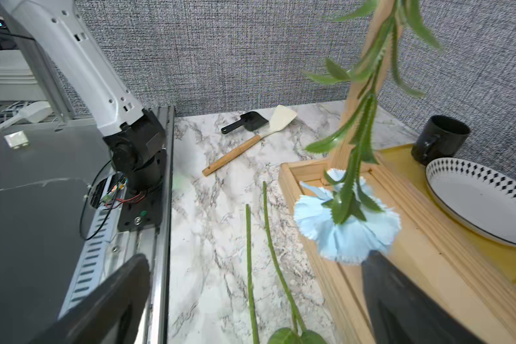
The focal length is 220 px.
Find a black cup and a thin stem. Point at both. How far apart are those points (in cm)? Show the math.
Black cup: pixel (443, 136), depth ≈ 49.2 cm
Thin stem: pixel (289, 296), depth ≈ 31.7 cm
Difference across the image ≈ 43.6 cm
Depth difference = 49.2 - 31.7 = 17.5 cm
Straight-line distance = √(difference across the image² + depth difference²) = √(43.6² + 17.5²) = 47.0 cm
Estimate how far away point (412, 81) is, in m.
0.716
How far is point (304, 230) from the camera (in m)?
0.150
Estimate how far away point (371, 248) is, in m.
0.137
